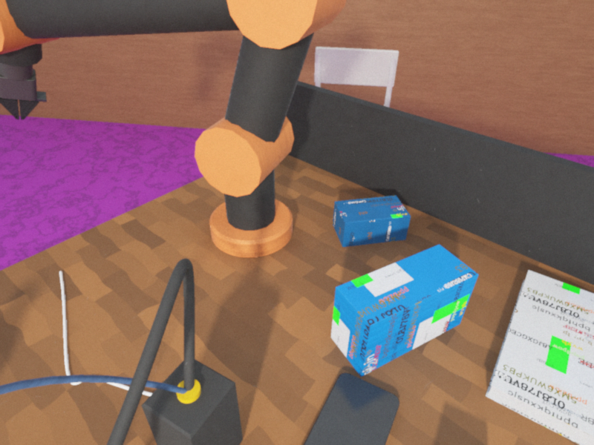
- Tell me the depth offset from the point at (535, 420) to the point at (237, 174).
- 125mm
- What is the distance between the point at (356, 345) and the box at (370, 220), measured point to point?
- 236mm
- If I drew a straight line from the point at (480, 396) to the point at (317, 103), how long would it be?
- 579mm
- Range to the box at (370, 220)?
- 650mm
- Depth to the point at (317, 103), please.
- 810mm
